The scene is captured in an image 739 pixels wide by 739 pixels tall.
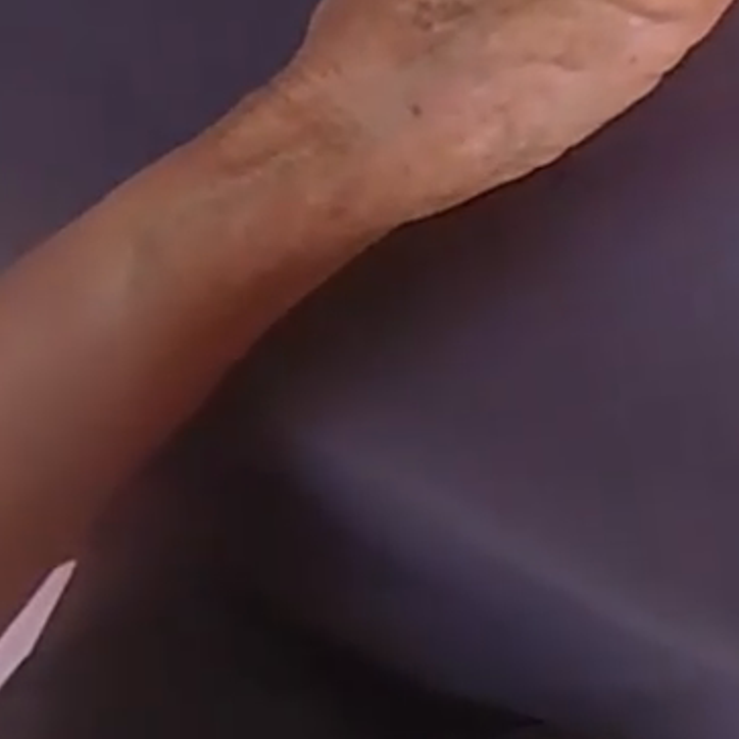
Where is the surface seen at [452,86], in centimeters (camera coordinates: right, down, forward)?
(1.4, -5.0, 22.5)

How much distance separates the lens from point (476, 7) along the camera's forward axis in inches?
8.75

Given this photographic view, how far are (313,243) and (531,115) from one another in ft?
0.15

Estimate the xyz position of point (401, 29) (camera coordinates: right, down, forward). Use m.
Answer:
(0.006, -0.060, 0.225)

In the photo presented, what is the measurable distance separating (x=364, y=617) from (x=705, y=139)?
0.485 feet

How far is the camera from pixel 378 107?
22.7 cm

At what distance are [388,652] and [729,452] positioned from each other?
0.353 ft

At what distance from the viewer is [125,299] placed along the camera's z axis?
0.761 feet

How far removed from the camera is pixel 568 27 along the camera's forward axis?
0.737ft

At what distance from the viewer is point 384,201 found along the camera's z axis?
234 millimetres

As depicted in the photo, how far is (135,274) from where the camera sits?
0.762ft

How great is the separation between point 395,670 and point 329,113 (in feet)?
0.57

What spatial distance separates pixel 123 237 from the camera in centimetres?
23.4

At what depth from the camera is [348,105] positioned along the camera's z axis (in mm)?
229

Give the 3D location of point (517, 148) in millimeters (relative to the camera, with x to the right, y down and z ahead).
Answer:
(27, -40, 234)

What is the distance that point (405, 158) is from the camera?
0.23 meters

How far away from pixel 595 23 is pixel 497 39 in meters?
0.02
